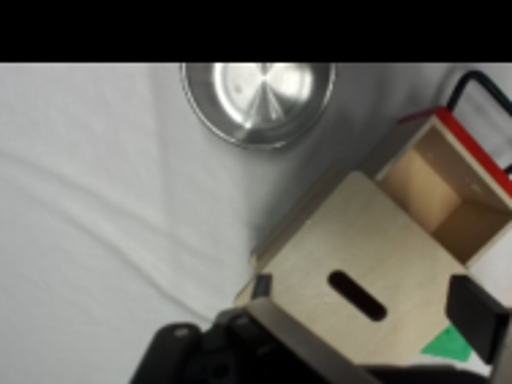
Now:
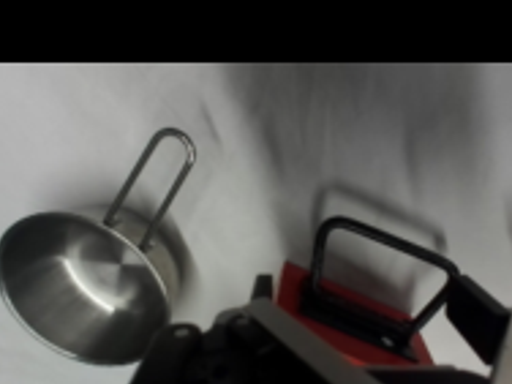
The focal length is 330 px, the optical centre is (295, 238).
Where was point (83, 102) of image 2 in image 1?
out of view
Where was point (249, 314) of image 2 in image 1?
on the gripper
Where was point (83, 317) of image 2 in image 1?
[214, 110]
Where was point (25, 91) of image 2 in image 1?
out of view
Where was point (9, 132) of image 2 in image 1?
out of view
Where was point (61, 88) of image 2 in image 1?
out of view
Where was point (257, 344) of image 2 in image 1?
on the gripper
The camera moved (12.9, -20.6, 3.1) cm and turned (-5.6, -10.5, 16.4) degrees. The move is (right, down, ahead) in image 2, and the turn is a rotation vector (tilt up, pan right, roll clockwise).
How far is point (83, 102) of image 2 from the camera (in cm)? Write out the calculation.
Match in image 1: out of view, so can't triangulate
Estimated depth ≈ 23.6 cm
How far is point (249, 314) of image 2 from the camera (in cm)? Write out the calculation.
Match in image 1: it moves with the camera, so can't triangulate
Estimated depth ≈ 10.6 cm
